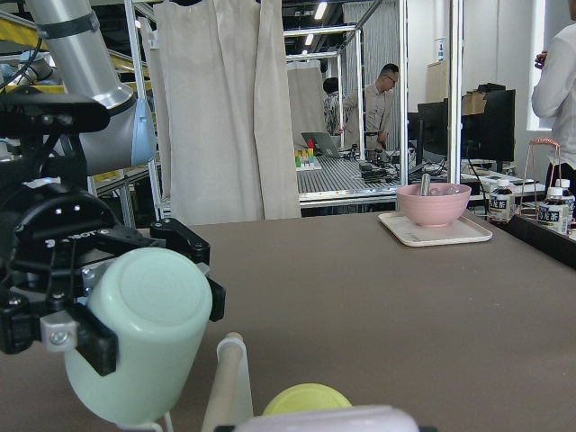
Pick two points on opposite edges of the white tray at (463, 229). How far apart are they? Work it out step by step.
Actual size ≈ 24.8 cm
Edges: (388, 227), (491, 235)
Size in the image = √((491 − 388)² + (235 − 227)²) = 103 px
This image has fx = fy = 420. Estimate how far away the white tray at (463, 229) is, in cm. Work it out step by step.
Distance = focal length × actual size / size in the image = 420 × 24.8 / 103 = 101.1 cm
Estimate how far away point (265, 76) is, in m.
1.834
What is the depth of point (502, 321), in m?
0.624
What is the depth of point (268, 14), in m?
1.793
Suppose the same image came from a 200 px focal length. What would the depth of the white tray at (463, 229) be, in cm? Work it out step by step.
Distance = focal length × actual size / size in the image = 200 × 24.8 / 103 = 48.2 cm
